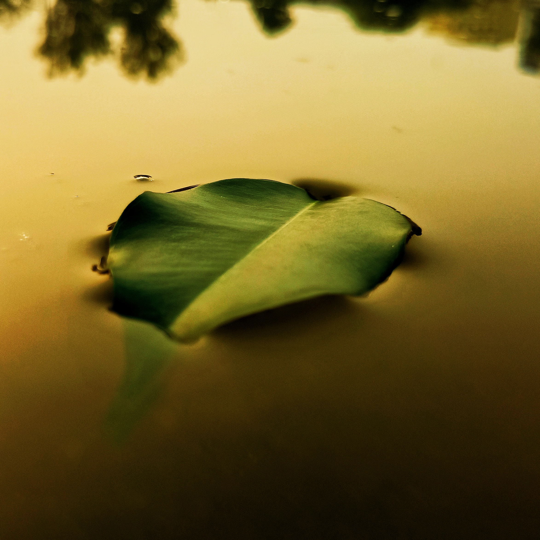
The distance between the camera and the leaf midrib vein at (246, 255) comes out to 8 in.
